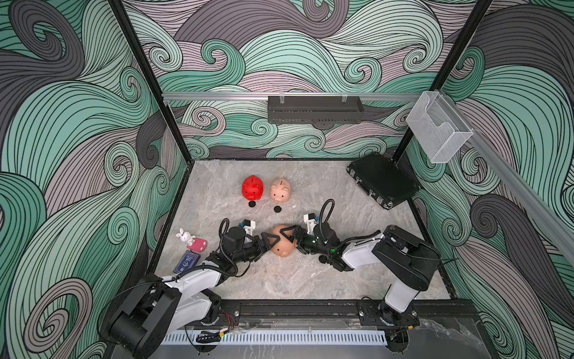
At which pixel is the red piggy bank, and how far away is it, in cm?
(252, 187), 99.4 cm
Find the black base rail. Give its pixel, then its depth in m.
(343, 313), 0.760 m
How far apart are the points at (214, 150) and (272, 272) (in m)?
0.73
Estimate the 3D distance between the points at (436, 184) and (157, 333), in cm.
110.0
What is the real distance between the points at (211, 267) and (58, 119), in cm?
53.8
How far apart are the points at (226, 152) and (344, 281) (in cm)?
88.0
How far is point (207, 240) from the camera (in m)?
0.92
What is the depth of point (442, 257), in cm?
92.0
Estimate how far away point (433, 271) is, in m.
0.47
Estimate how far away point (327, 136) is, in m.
1.18
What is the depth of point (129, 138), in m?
0.80
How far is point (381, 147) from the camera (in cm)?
122.9
